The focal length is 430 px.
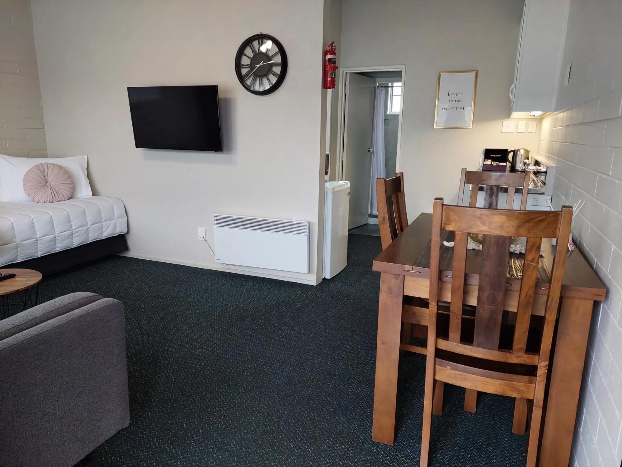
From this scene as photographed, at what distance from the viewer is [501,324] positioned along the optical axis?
5.50 ft

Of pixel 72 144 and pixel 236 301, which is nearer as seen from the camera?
pixel 236 301

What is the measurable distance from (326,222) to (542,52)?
6.81ft

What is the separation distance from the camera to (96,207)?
404cm

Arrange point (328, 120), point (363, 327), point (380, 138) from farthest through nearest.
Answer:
1. point (380, 138)
2. point (328, 120)
3. point (363, 327)

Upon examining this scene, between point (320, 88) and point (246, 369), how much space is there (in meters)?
2.19

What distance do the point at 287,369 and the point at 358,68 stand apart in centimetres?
375

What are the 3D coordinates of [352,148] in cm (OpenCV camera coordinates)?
(54, -110, 554)

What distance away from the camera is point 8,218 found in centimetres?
335

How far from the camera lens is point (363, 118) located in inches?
224

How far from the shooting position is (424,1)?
4.48 m

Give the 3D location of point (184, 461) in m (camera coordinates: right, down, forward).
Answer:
(-0.51, 0.91, 1.70)

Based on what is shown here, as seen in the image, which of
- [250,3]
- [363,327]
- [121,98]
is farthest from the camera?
[121,98]

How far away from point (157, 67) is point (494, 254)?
11.7 feet

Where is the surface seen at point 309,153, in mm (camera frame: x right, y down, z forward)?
(-9, -656, 3510)

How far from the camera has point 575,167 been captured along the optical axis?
223 centimetres

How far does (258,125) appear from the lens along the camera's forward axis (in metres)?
3.63

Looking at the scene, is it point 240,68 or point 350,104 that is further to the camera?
point 350,104

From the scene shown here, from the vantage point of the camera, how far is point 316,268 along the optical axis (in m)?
3.66

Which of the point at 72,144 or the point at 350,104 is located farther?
the point at 350,104

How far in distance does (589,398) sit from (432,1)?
4202 mm

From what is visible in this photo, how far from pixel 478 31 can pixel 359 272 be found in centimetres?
273

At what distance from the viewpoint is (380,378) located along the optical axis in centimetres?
179
